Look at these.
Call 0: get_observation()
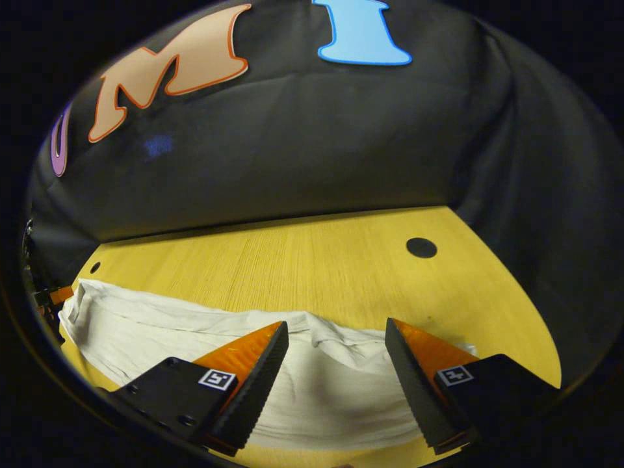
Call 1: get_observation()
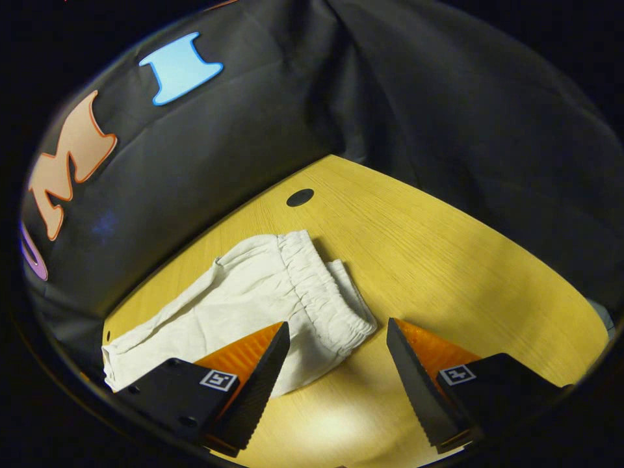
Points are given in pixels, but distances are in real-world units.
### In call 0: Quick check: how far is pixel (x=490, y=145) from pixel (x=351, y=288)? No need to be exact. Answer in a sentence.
The straight-line distance between pixel (x=490, y=145) and pixel (x=351, y=288) is 49 centimetres.

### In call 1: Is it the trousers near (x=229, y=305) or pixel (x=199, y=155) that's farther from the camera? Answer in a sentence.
As for the trousers near (x=229, y=305) and pixel (x=199, y=155), the farther away is pixel (x=199, y=155).

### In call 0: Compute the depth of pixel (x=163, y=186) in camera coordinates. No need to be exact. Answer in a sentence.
Seen from the camera, pixel (x=163, y=186) lies at a depth of 34 centimetres.

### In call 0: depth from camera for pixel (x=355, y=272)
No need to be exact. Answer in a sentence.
Pixel (x=355, y=272) is at a depth of 29 centimetres.

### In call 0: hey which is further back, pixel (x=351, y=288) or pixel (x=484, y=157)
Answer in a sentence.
When pixel (x=351, y=288) and pixel (x=484, y=157) are compared by camera distance, the farther is pixel (x=484, y=157).

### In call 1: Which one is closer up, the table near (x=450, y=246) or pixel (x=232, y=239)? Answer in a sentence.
Comparing the table near (x=450, y=246) and pixel (x=232, y=239), the smaller distance from the camera belongs to the table near (x=450, y=246).

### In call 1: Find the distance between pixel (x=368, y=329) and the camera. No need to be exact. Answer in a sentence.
Measured from the camera, pixel (x=368, y=329) is 14 centimetres away.

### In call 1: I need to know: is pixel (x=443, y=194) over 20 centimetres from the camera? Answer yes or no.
Yes

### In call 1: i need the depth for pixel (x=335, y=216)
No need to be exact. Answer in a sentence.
From where the picture was taken, pixel (x=335, y=216) is about 30 centimetres away.

